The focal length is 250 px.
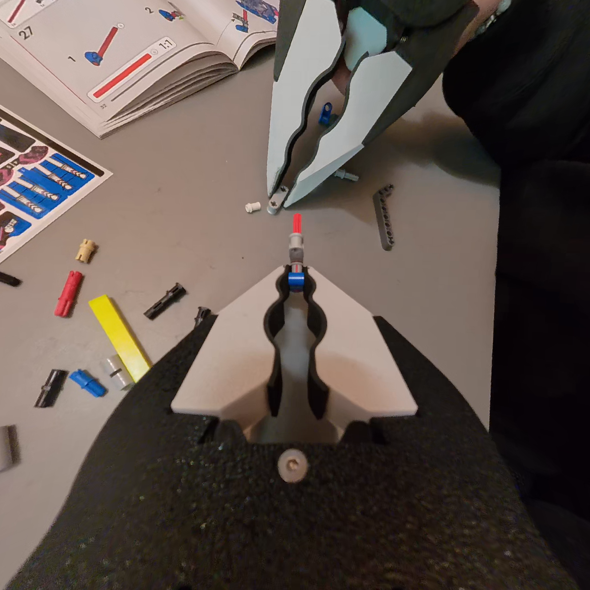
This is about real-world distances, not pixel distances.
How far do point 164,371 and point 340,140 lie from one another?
15.5cm

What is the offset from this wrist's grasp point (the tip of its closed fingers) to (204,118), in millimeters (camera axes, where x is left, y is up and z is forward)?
(70, 121, 37)

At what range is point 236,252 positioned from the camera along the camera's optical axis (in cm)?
16.4

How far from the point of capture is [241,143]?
0.193 m

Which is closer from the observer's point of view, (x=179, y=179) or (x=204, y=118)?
(x=179, y=179)

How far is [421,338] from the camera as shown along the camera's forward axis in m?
0.187

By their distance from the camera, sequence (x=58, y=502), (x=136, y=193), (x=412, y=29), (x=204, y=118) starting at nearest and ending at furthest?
(x=58, y=502) → (x=412, y=29) → (x=136, y=193) → (x=204, y=118)

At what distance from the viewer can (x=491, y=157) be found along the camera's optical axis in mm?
303

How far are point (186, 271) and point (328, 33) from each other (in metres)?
0.150

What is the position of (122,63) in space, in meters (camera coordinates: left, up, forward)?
(0.116, 0.155, 0.166)

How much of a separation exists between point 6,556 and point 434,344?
24.4 cm

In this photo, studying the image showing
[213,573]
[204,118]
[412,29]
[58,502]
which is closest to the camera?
[213,573]

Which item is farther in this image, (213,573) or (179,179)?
(179,179)

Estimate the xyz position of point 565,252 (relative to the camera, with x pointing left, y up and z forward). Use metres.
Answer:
(-0.218, 0.034, 0.199)

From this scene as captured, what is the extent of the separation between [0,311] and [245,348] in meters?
0.128

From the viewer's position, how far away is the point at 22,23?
16.0 centimetres

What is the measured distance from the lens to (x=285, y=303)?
0.163 metres

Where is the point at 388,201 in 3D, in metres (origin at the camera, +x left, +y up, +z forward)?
(-0.085, 0.085, 0.224)

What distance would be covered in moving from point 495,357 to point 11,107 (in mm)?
392

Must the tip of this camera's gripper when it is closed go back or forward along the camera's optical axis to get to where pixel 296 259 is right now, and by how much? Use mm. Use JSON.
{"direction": "back", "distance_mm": 19}

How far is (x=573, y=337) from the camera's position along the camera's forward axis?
0.591 feet

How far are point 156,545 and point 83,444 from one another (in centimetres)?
10.4

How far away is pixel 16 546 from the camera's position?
0.313 feet

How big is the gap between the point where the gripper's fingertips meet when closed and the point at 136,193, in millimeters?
111

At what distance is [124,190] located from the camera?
6.04 inches

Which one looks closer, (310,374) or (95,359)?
(310,374)

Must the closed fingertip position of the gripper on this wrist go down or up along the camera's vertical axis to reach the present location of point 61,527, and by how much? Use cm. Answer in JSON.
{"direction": "down", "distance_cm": 5.8}
